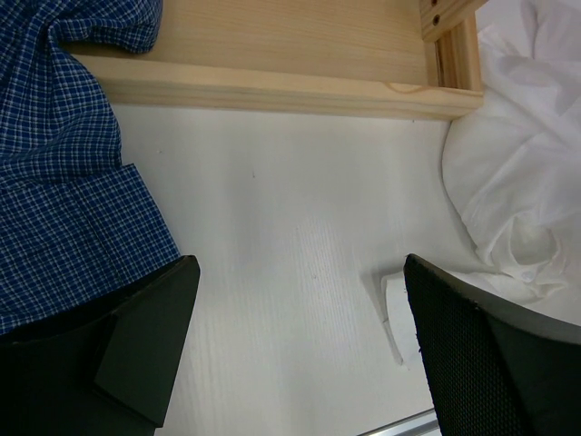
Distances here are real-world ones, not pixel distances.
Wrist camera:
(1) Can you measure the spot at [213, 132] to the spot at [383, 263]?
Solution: About 22.0cm.
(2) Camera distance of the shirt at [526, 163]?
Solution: Approximately 36.3cm.
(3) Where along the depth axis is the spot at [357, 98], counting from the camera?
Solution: The camera is 33.6cm from the spot at [357, 98].
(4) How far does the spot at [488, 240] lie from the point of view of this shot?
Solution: 38.6cm.
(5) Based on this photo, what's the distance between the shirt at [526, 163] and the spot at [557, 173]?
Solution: 3.0cm
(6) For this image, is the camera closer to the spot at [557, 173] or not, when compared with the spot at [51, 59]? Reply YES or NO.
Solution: NO
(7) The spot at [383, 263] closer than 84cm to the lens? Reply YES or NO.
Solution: YES
